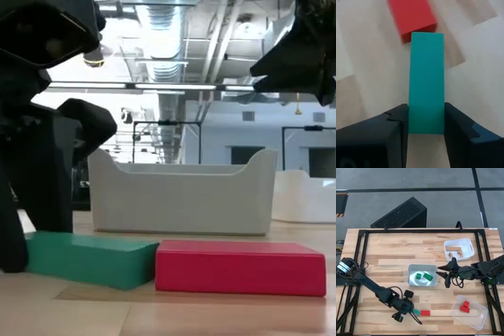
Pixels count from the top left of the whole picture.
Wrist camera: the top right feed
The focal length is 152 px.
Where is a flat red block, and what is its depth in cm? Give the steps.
Pixel: (410, 18)
Opposite edges: (395, 22), (430, 8)
Size in pixels = √((430 − 395)² + (22 − 8)²) = 38 px
Actual size ≈ 2.9 cm
Depth = focal length × actual size / size in pixels = 152 × 2.9 / 38 = 11.6 cm
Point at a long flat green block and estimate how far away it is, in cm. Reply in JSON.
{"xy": [425, 80], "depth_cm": 9.6}
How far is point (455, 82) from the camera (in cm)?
11.5
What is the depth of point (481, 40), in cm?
12.0
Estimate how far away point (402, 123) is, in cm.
7.2
